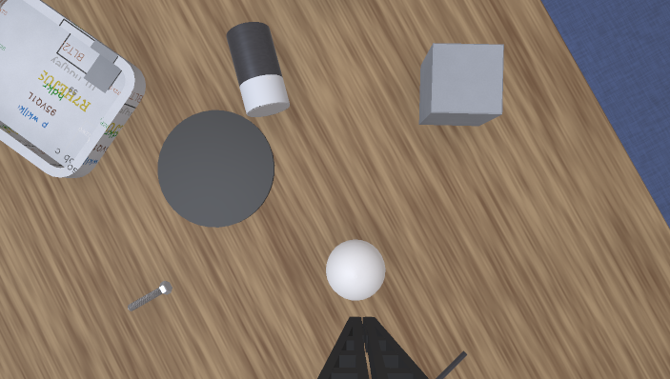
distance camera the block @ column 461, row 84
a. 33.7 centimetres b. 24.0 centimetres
b
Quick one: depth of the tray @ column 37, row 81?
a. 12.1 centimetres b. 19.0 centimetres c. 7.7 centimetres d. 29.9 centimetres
d
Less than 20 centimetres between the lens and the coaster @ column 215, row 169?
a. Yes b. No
b
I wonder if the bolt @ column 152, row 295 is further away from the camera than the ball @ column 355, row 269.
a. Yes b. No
a
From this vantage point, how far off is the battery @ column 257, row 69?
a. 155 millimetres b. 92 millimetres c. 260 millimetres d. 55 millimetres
c
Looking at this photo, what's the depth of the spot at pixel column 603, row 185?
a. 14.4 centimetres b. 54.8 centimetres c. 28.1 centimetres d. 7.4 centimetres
c
